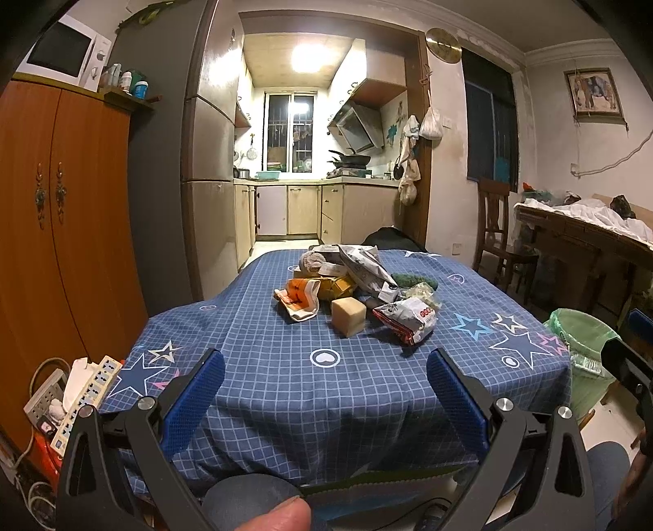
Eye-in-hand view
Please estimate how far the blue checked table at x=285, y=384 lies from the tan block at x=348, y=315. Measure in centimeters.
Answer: 13.4 centimeters.
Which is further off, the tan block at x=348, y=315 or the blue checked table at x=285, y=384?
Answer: The tan block.
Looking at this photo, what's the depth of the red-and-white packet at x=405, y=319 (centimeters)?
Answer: 31.6 centimeters.
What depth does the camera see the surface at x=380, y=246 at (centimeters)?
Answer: 162.8 centimeters.
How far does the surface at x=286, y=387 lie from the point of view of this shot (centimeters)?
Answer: 24.3 centimeters.
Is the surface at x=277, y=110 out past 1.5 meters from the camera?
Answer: Yes.
